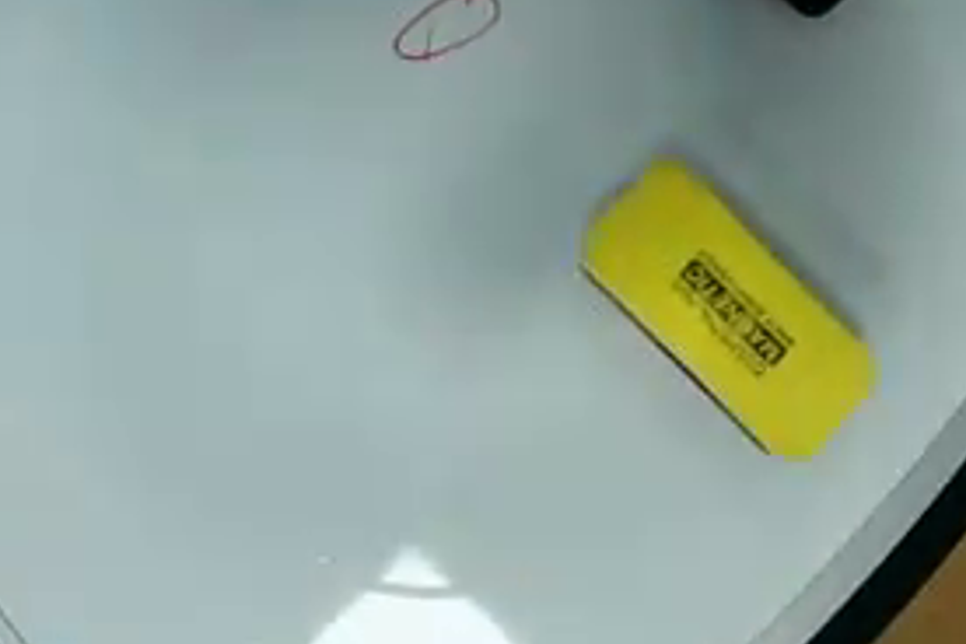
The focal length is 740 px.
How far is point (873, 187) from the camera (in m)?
0.272
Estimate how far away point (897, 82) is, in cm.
27.3
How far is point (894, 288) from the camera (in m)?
0.271
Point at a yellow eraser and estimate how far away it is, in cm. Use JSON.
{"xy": [677, 257], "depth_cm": 24.6}
